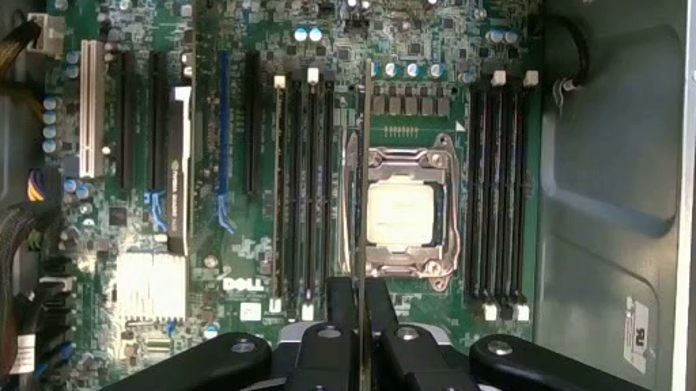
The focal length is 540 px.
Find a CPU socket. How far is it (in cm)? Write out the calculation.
Position in the image: (415, 240)
Opposite edges: (413, 148), (413, 276)
Size in the image = 276 - 148 = 128 px
True size ~ 8.2 cm
Depth = focal length * true size / size in the image = 540 * 8.2 / 128 = 34.6 cm
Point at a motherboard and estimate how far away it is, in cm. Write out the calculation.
Position in the image: (267, 141)
Opposite edges: (61, 186), (535, 169)
Size in the image = sqrt((535 - 61)**2 + (186 - 169)**2) = 474 px
True size ~ 30.4 cm
Depth = focal length * true size / size in the image = 540 * 30.4 / 474 = 34.6 cm
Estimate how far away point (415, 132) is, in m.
0.345
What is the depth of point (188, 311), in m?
0.347
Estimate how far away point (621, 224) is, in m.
0.250
